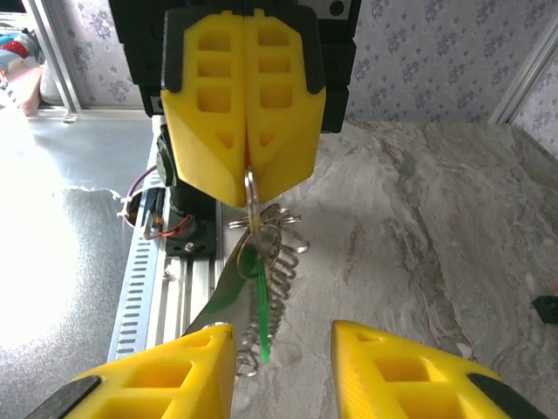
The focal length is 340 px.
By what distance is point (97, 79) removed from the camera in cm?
68.7

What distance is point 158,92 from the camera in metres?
0.162

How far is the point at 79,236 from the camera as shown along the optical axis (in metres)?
0.485

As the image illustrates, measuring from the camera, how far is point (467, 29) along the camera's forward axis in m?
0.715

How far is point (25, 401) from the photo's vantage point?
33.9 centimetres

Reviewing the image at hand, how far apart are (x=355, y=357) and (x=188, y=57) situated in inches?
3.83

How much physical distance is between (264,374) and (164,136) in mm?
302

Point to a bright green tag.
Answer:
(260, 300)

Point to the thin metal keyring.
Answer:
[251, 196]

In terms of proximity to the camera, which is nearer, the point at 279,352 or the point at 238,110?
the point at 238,110

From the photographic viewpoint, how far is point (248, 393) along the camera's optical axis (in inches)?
14.30

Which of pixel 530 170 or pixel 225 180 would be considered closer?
pixel 225 180

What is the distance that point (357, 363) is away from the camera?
6.9 centimetres

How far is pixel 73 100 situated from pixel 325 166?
525 millimetres

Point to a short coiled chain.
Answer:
[277, 301]

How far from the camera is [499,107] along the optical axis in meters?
0.870

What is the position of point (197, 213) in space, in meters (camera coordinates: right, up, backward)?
(-0.123, -0.005, -0.508)

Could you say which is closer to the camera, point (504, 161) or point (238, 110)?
point (238, 110)

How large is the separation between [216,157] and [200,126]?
1.1 centimetres

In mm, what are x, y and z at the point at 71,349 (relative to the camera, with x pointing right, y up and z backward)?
(-234, -157, -378)
